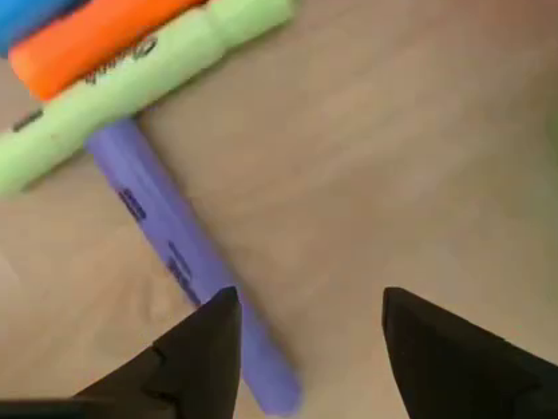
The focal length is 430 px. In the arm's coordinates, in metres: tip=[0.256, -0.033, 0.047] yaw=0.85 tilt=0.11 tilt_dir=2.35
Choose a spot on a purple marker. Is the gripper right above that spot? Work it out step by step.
Purple marker: pixel (118, 145)
Where the gripper would land: (294, 244)
Gap right in the image ≈ -0.058 m
Gap up in the image ≈ 0.038 m
Image right, in the arm's axes = (cos(yaw), sin(yaw)) = (cos(0.85), sin(0.85)) = (0.660, 0.751)
Image up, in the arm's axes = (-sin(yaw), cos(yaw)) = (-0.751, 0.660)
Move = gap right * image right + gap up * image up = -0.058 * (0.660, 0.751) + 0.038 * (-0.751, 0.660) = (-0.067, -0.018) m
Target = tip + move = (0.256, -0.033) + (-0.067, -0.018) = (0.189, -0.051) m
Distance to move = sqrt((-0.067)^2 + (-0.018)^2) = 0.069 m
Lined up (within 0.02 m)? 0.069 >= 0.02, so no
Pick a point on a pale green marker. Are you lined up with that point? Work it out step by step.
Pale green marker: pixel (252, 7)
Where the gripper would land: (294, 244)
Gap right in the image ≈ -0.015 m
Gap up in the image ≈ 0.079 m
Image right, in the arm's axes = (cos(yaw), sin(yaw)) = (cos(0.85), sin(0.85)) = (0.660, 0.751)
Image up, in the arm's axes = (-sin(yaw), cos(yaw)) = (-0.751, 0.660)
Move = gap right * image right + gap up * image up = -0.015 * (0.660, 0.751) + 0.079 * (-0.751, 0.660) = (-0.069, 0.041) m
Target = tip + move = (0.256, -0.033) + (-0.069, 0.041) = (0.187, 0.008) m
Distance to move = sqrt((-0.069)^2 + 0.041^2) = 0.080 m
Lined up (within 0.02 m)? 0.080 >= 0.02, so no
